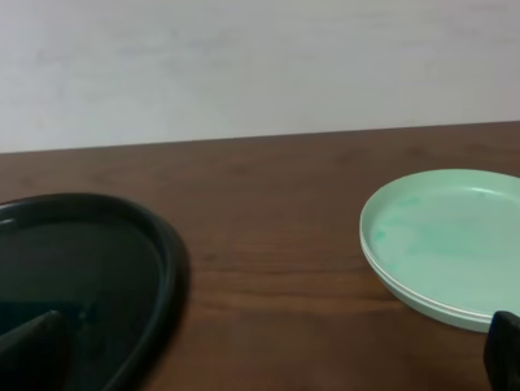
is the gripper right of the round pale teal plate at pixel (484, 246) no
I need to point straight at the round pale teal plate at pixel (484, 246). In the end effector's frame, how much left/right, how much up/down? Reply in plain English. Aligning the claw with the round pale teal plate at pixel (484, 246) in the tool frame takes 17.9 cm right and 11.6 cm down.
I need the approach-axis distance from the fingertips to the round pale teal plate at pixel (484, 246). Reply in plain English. Along the gripper's pointing direction, the round pale teal plate at pixel (484, 246) lies ahead of the fingertips by 23.5 cm.
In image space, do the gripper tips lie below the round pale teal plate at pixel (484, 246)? Yes.
